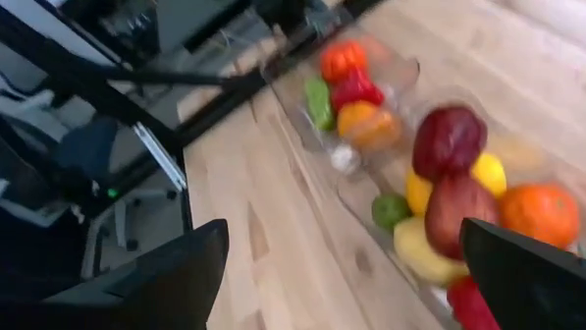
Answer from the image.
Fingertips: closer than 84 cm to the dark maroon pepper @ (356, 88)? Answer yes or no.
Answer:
yes
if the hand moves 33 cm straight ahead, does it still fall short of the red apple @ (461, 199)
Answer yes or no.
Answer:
no
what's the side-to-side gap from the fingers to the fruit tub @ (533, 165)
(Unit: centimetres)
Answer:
right by 23.2 cm
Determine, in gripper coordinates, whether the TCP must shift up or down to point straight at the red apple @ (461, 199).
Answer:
down
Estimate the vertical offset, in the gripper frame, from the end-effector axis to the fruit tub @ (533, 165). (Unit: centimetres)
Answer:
down by 5.7 cm
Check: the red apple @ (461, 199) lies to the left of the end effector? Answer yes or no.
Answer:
no
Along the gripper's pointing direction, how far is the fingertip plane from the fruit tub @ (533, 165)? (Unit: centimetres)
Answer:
24.7 cm
